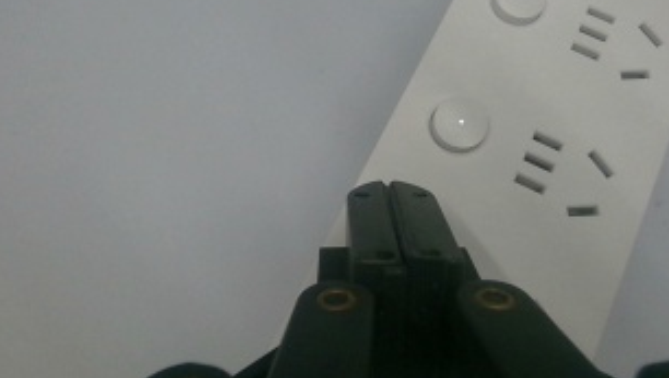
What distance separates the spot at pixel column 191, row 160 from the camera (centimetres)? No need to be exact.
15 centimetres.
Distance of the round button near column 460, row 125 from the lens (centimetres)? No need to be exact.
12 centimetres.
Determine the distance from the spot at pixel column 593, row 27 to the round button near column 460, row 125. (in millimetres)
48 millimetres.
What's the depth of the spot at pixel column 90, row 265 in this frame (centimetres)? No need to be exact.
14 centimetres.
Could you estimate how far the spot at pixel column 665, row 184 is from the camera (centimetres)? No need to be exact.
15 centimetres.
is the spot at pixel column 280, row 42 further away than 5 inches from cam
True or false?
True.
